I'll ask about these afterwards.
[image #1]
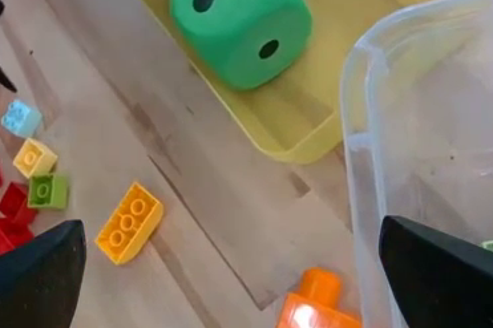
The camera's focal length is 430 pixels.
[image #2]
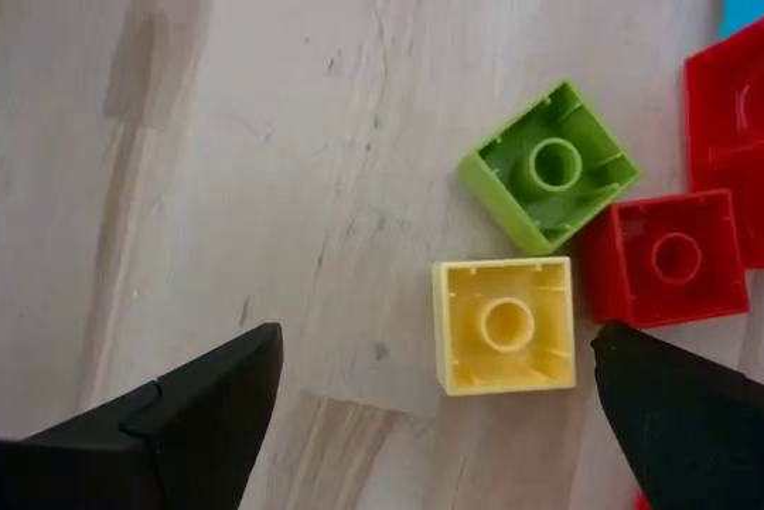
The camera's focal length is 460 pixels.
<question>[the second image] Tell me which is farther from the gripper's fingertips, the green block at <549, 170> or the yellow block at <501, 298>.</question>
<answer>green block</answer>
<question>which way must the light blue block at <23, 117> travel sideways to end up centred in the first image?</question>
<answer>right</answer>
